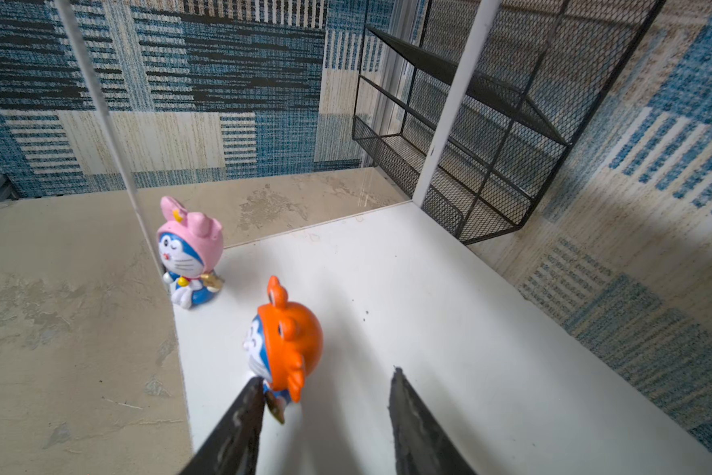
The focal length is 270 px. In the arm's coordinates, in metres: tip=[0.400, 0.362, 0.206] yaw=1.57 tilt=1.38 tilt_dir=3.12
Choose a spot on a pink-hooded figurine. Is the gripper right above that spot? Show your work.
Pink-hooded figurine: at (190, 248)
Spot straight below the gripper: (317, 426)
Error right in the image ~ -0.062 m
Error up in the image ~ 0.051 m
Image right, in the arm's axes = (cos(yaw), sin(yaw)) = (cos(1.57), sin(1.57)) = (0.001, 1.000)
Image up, in the arm's axes = (-sin(yaw), cos(yaw)) = (-1.000, 0.001)
Move = error right * image right + error up * image up = -0.062 * (0.001, 1.000) + 0.051 * (-1.000, 0.001) = (-0.051, -0.062) m
Target = tip + move = (0.400, 0.362) + (-0.051, -0.062) = (0.349, 0.300) m
Length of the move = sqrt((-0.051)**2 + (-0.062)**2) = 0.080 m
Lined up (within 0.02 m)? 0.080 >= 0.02, so no
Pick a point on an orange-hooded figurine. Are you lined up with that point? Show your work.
Orange-hooded figurine: at (286, 349)
Spot straight below the gripper: (317, 426)
Error right in the image ~ -0.015 m
Error up in the image ~ 0.006 m
Image right, in the arm's axes = (cos(yaw), sin(yaw)) = (cos(1.57), sin(1.57)) = (0.001, 1.000)
Image up, in the arm's axes = (-sin(yaw), cos(yaw)) = (-1.000, 0.001)
Move = error right * image right + error up * image up = -0.015 * (0.001, 1.000) + 0.006 * (-1.000, 0.001) = (-0.006, -0.015) m
Target = tip + move = (0.400, 0.362) + (-0.006, -0.015) = (0.394, 0.347) m
Length of the move = sqrt((-0.006)**2 + (-0.015)**2) = 0.016 m
Lined up (within 0.02 m)? 0.016 < 0.02, so yes
